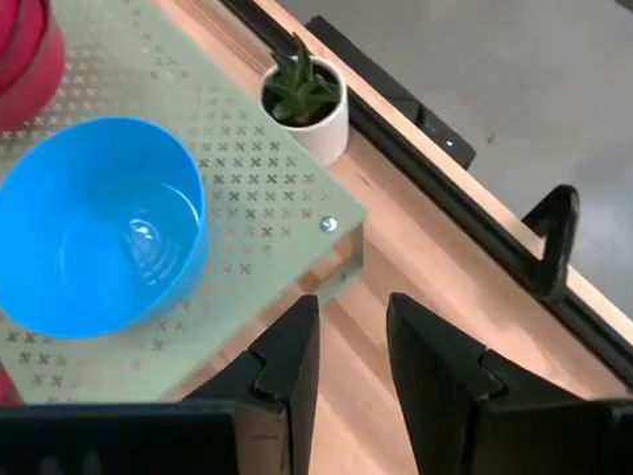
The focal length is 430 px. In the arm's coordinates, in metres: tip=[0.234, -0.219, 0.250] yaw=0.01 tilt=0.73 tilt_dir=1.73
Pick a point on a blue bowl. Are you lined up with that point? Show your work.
Blue bowl: pixel (95, 244)
Where the gripper would land if lowered straight down: (372, 373)
Gap right in the image ≈ -0.162 m
Gap up in the image ≈ 0.068 m
Image right, in the arm's axes = (cos(yaw), sin(yaw)) = (cos(0.01), sin(0.01)) = (1.000, 0.010)
Image up, in the arm's axes = (-sin(yaw), cos(yaw)) = (-0.010, 1.000)
Move = gap right × image right + gap up × image up = -0.162 × (1.000, 0.010) + 0.068 × (-0.010, 1.000) = (-0.163, 0.066) m
Target = tip + move = (0.234, -0.219) + (-0.163, 0.066) = (0.071, -0.153) m
Length of the move = √((-0.163)² + 0.066²) = 0.176 m
Lined up (within 0.02 m)? 0.176 ≥ 0.02, so no
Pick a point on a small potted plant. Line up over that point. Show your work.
Small potted plant: pixel (303, 86)
Where the gripper would land if lowered straight down: (372, 373)
Gap right in the image ≈ -0.045 m
Gap up in the image ≈ 0.218 m
Image right, in the arm's axes = (cos(yaw), sin(yaw)) = (cos(0.01), sin(0.01)) = (1.000, 0.010)
Image up, in the arm's axes = (-sin(yaw), cos(yaw)) = (-0.010, 1.000)
Move = gap right × image right + gap up × image up = -0.045 × (1.000, 0.010) + 0.218 × (-0.010, 1.000) = (-0.047, 0.218) m
Target = tip + move = (0.234, -0.219) + (-0.047, 0.218) = (0.187, -0.001) m
Length of the move = √((-0.047)² + 0.218²) = 0.223 m
Lined up to begin with (within 0.02 m)? 0.223 ≥ 0.02, so no
